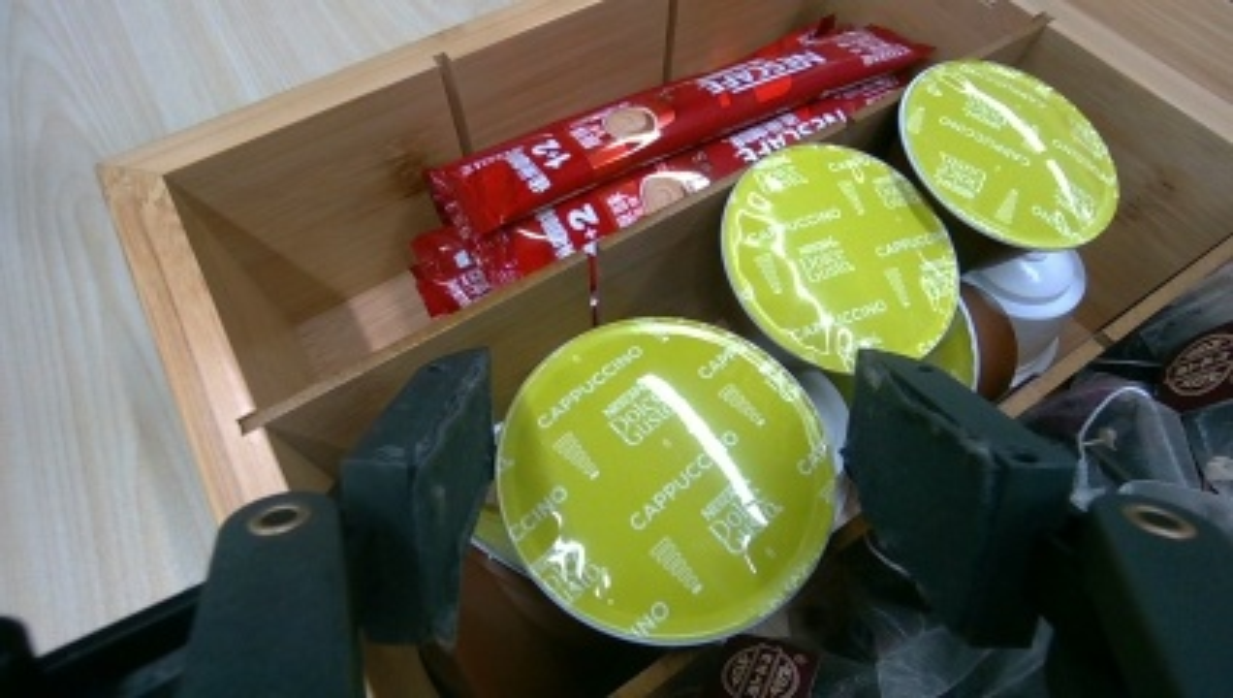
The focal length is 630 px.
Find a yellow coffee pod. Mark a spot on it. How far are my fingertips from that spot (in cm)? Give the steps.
Where the fingertips would meet: at (665, 385), depth: about 11.2 cm
Yellow coffee pod: at (664, 466), depth: about 9.4 cm
Ahead = object depth - fingertip depth = 9.4 - 11.2 = -1.8 cm
Right of the fingertips: about -0.2 cm
Down from the fingertips: about 1.1 cm
Total distance = sqrt(ahead^2 + right^2 + down^2) = sqrt((-1.8)^2 + (-0.2)^2 + 1.1^2) = 2.1 cm
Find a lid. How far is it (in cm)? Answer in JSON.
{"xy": [841, 269], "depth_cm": 12.9}
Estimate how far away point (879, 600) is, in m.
0.13
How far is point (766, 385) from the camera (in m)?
0.09
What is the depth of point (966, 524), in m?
0.07
